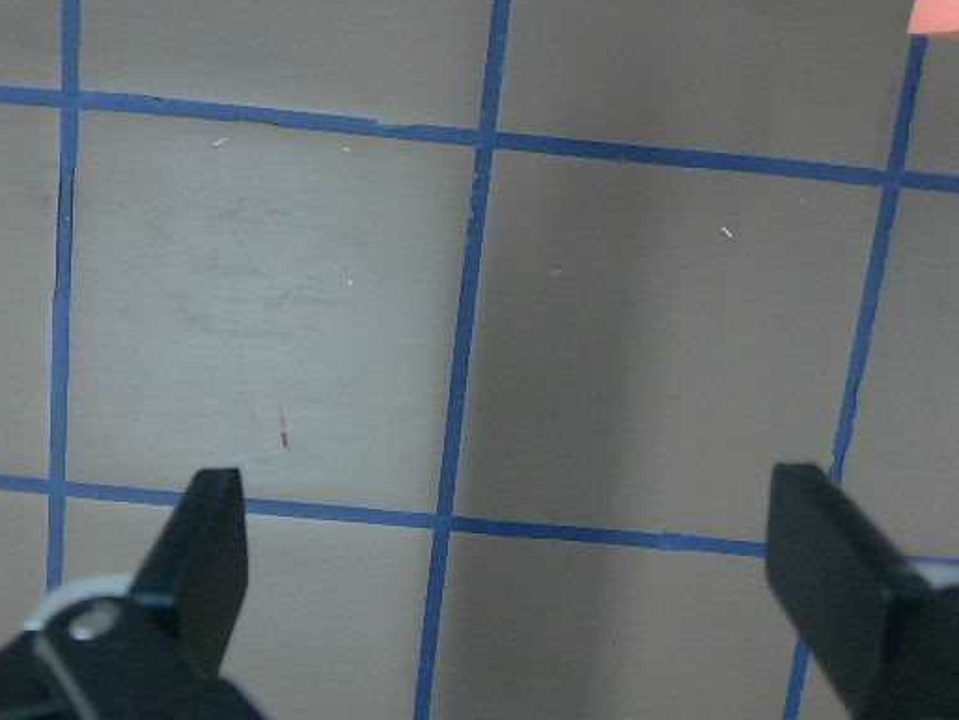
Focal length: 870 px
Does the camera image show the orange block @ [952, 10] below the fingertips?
no
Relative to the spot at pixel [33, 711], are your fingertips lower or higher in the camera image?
higher
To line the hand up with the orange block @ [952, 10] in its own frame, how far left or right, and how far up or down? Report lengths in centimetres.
21.1 centimetres to the right, 10.4 centimetres up
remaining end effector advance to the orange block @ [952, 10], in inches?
10.3 inches
